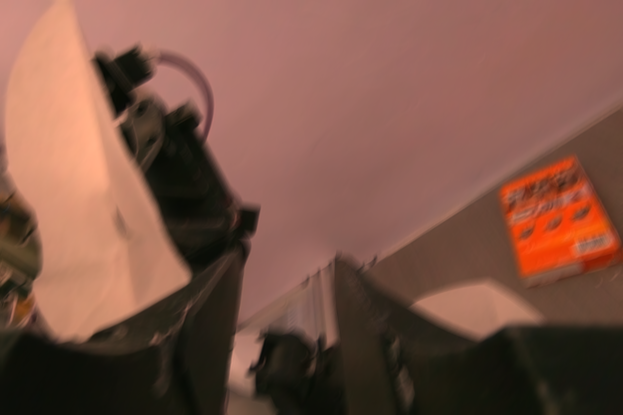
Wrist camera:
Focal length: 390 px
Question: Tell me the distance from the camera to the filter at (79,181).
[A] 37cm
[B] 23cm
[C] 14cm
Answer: [C]

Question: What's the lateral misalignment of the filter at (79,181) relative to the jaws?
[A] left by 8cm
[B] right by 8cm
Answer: [A]

